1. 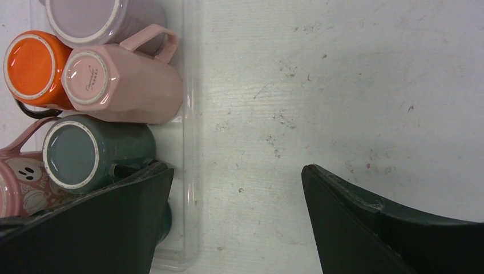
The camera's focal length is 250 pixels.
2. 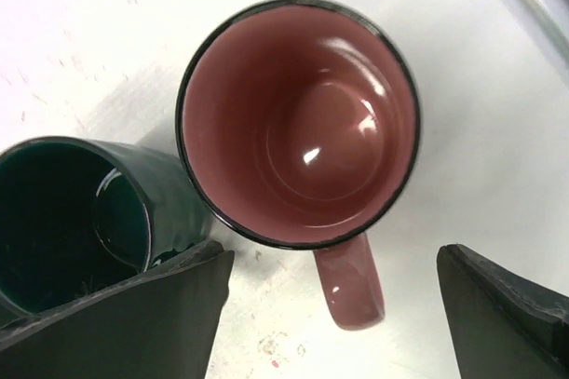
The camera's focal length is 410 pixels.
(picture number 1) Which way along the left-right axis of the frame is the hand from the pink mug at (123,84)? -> right
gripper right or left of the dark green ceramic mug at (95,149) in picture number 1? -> right
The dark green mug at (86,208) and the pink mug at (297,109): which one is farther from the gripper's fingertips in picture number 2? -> the dark green mug
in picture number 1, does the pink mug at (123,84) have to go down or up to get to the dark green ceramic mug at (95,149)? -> down
